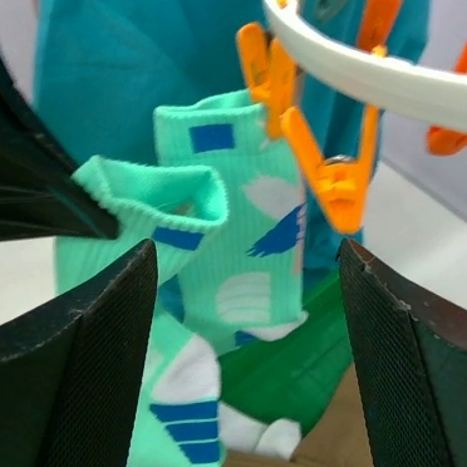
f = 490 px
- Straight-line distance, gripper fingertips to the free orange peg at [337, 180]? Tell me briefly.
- Close to 5.7 cm.
